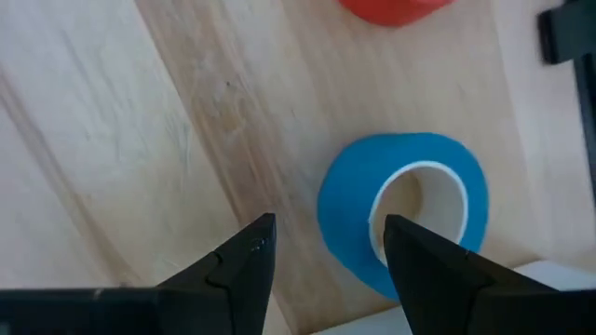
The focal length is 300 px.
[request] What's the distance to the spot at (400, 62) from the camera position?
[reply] 0.126 m.
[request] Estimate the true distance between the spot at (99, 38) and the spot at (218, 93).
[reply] 0.039 m.
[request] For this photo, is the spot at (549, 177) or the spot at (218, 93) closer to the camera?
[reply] The spot at (218, 93).
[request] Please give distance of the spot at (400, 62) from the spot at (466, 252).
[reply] 0.083 m.
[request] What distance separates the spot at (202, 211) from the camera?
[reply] 0.108 m.
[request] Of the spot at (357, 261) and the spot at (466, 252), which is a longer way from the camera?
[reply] The spot at (357, 261).
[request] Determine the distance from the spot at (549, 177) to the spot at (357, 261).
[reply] 0.129 m.
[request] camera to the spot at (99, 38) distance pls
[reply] 0.093 m.
